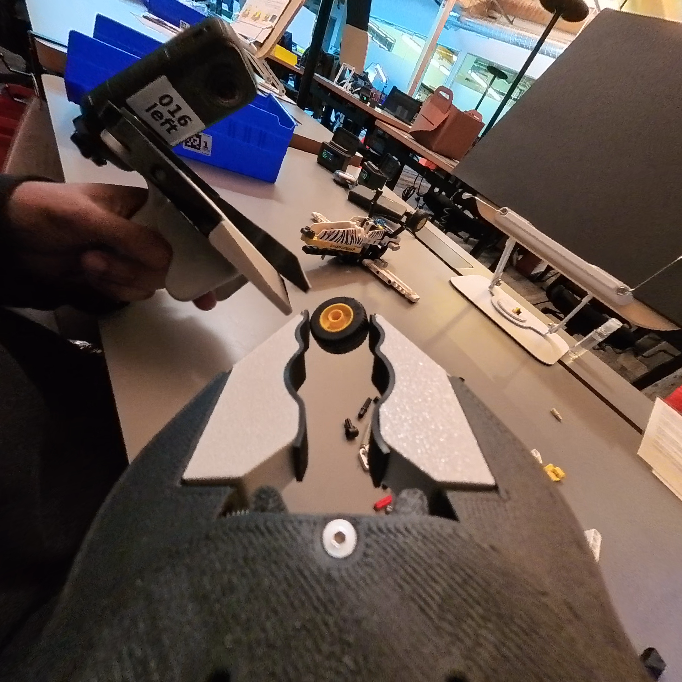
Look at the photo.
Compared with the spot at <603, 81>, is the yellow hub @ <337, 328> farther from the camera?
no
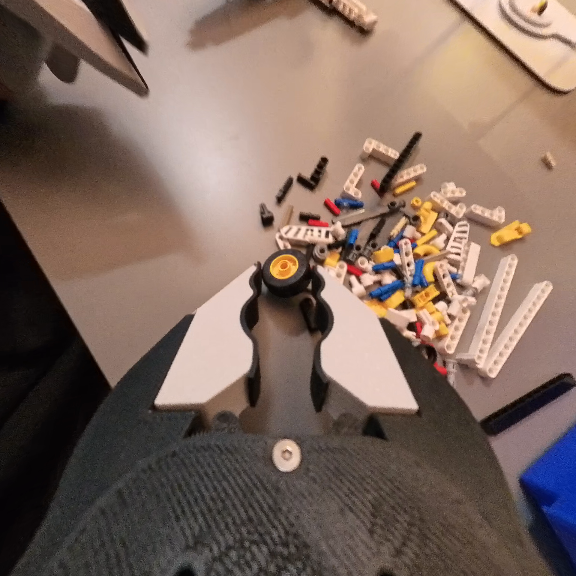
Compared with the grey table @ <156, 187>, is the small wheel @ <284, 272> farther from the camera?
no
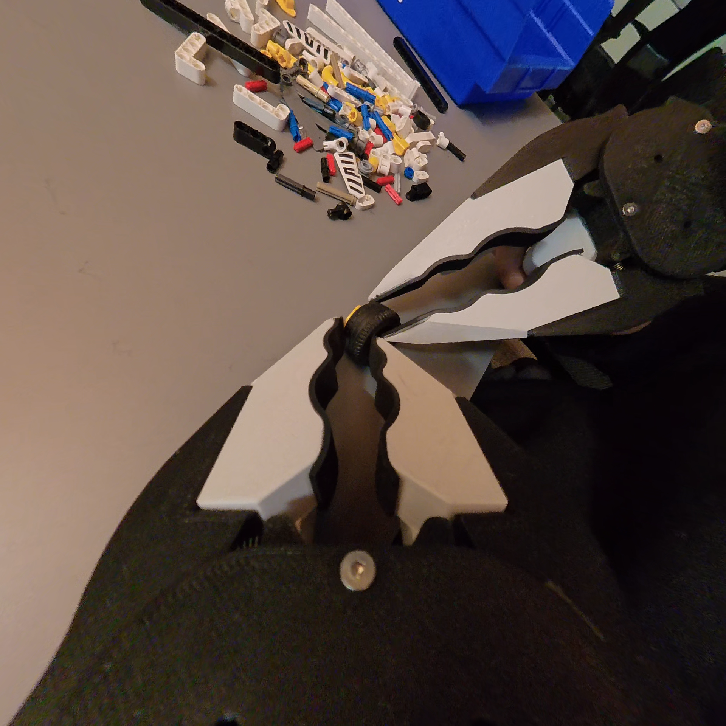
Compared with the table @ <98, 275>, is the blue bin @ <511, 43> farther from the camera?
yes
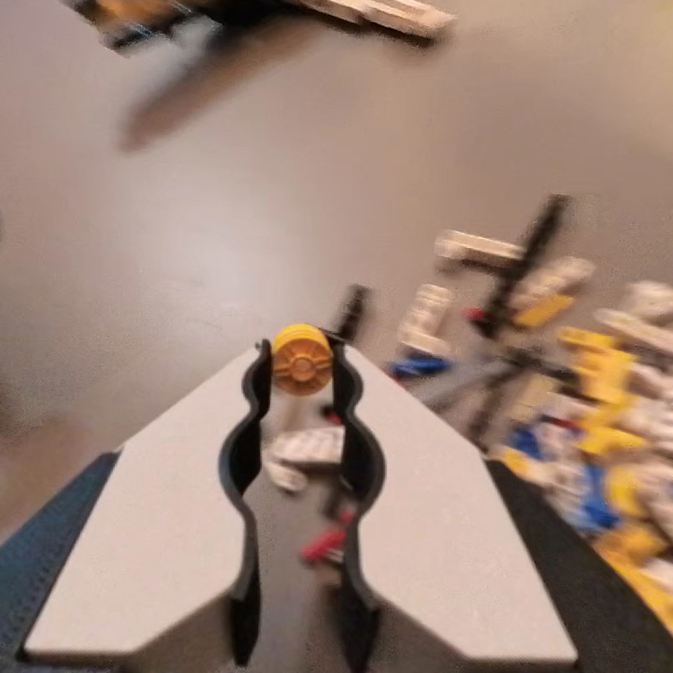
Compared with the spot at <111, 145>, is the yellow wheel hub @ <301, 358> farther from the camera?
no
